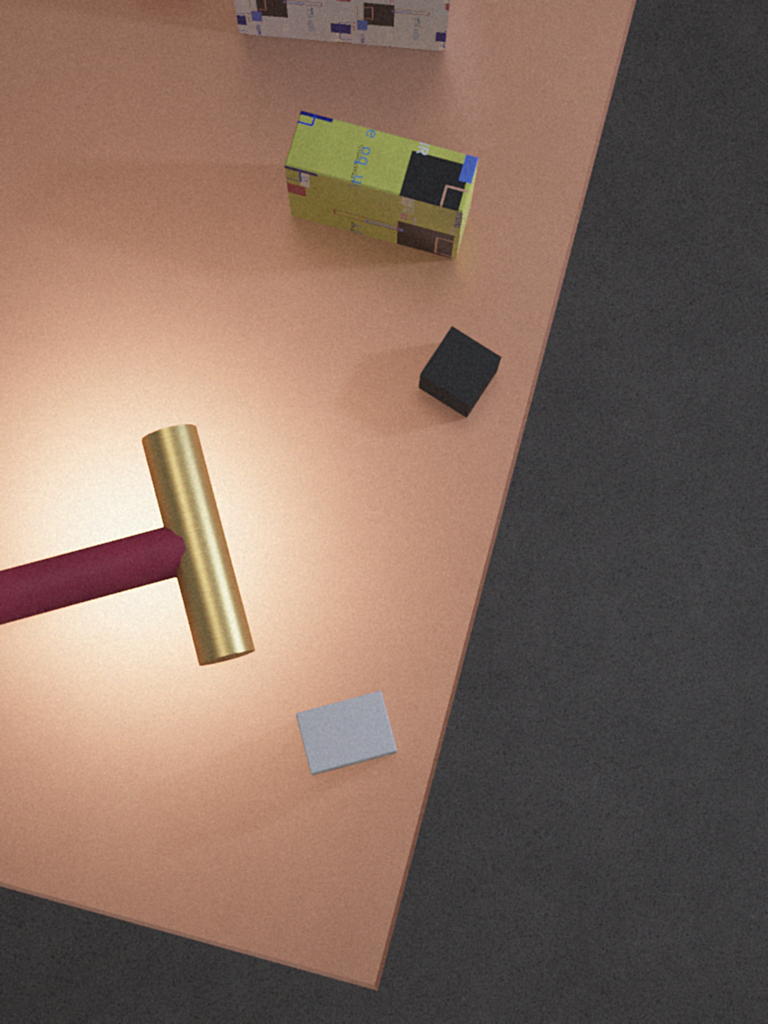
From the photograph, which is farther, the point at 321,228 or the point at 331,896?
the point at 321,228

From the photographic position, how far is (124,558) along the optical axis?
2.603 feet

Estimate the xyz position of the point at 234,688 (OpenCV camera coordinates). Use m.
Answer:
(-0.070, 0.083, 0.809)

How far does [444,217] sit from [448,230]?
1.6 centimetres

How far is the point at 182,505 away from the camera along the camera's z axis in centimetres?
79.7

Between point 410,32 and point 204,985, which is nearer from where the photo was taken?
point 410,32

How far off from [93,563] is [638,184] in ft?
3.70

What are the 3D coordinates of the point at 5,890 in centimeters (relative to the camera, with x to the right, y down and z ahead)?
(-36.4, 36.4, 166.1)

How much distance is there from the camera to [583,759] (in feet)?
5.53

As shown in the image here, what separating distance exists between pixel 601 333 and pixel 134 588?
1.03 metres

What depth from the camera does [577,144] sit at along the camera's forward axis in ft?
2.81

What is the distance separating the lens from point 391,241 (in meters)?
0.84

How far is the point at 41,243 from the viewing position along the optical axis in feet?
2.77

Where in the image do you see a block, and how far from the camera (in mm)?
(346,733), 766 mm

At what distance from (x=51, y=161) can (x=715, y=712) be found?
1.04 m

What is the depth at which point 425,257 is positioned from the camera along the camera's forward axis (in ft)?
2.77

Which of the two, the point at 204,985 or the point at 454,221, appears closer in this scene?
the point at 454,221

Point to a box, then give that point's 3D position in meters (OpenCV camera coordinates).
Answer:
(379, 184), at (-0.002, -0.147, 0.777)

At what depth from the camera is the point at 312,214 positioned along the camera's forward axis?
2.743 feet
